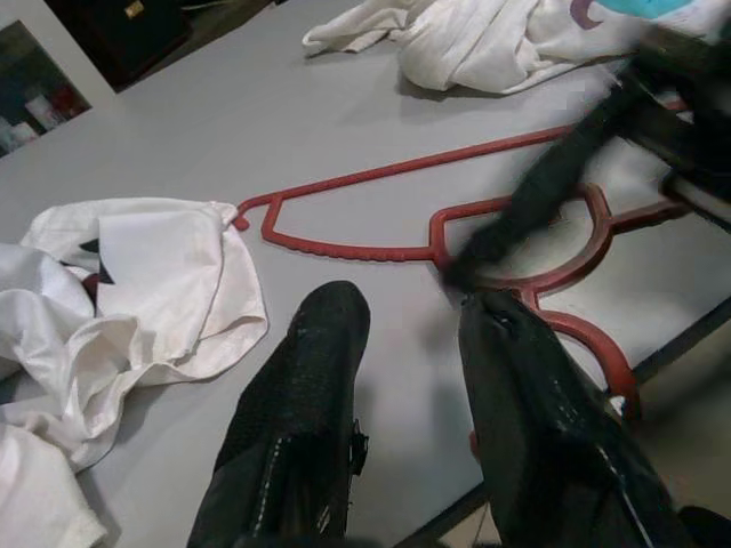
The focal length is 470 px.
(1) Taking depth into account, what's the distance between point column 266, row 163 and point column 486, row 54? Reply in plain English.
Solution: Measured point to point, point column 266, row 163 and point column 486, row 54 are 0.18 m apart.
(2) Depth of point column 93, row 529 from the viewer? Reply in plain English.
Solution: From the lens, point column 93, row 529 is about 0.18 m away.
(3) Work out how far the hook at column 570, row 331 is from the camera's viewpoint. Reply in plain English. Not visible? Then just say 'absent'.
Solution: Looking through the camera, the hook at column 570, row 331 is about 0.17 m away.
